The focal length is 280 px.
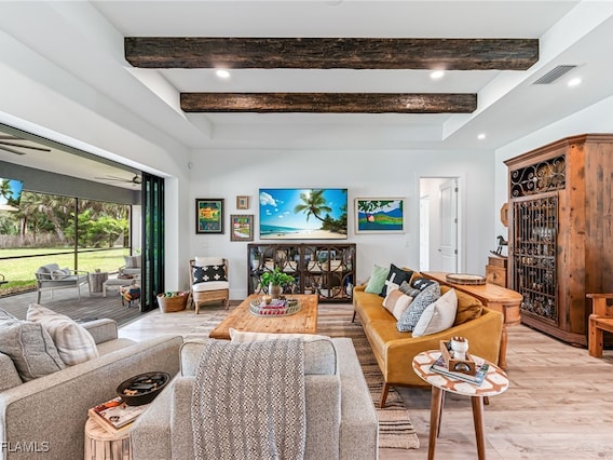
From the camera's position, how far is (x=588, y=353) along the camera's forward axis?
2.66 metres

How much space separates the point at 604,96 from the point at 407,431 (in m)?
3.96

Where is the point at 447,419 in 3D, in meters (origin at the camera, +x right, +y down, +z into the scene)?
(0.97, 1.30, 1.84)

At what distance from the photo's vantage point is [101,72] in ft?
8.62

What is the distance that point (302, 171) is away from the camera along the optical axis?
16.2 ft

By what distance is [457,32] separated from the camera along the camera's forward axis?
2.30 m

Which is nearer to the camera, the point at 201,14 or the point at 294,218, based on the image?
the point at 201,14

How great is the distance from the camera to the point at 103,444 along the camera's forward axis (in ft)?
3.96

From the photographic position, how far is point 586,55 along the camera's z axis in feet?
7.05

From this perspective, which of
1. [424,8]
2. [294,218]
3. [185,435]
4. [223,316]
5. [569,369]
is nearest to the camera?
[185,435]

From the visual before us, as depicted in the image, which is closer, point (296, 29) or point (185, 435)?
point (185, 435)

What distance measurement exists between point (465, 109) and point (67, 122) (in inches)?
169

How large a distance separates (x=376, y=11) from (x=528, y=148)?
344 centimetres

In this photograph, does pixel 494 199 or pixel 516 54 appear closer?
pixel 516 54

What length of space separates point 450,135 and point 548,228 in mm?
1868

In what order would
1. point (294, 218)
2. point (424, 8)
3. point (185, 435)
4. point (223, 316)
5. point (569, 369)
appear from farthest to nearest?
1. point (294, 218)
2. point (223, 316)
3. point (569, 369)
4. point (424, 8)
5. point (185, 435)

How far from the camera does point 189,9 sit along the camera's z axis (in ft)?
7.01

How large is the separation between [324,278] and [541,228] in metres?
3.10

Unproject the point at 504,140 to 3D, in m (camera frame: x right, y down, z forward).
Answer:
(3.22, -1.44, 4.31)

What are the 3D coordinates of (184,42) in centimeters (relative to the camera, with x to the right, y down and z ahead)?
(-106, -163, 246)

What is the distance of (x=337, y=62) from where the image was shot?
2445mm

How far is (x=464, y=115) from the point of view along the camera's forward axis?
3.68 m

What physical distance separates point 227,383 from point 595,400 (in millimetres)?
2749
